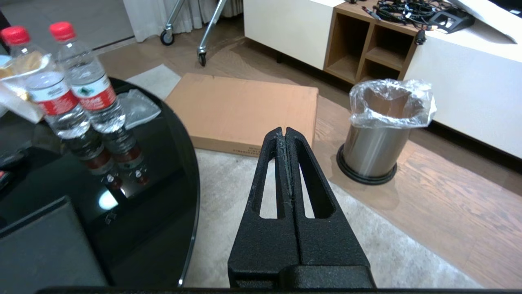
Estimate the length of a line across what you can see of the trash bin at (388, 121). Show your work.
Actual size ≈ 37.6 cm
Edges: (375, 184), (397, 80)
Size in the image = √((397 − 375)² + (184 − 80)²) = 106 px
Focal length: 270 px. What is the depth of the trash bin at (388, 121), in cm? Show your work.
Depth = focal length × actual size ÷ size in the image = 270 × 37.6 ÷ 106 = 95.8 cm
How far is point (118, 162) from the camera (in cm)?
49.2
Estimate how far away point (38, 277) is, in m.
0.346
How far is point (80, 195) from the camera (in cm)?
43.9
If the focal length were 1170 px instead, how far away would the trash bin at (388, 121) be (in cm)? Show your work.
Depth = focal length × actual size ÷ size in the image = 1170 × 37.6 ÷ 106 = 415.0 cm
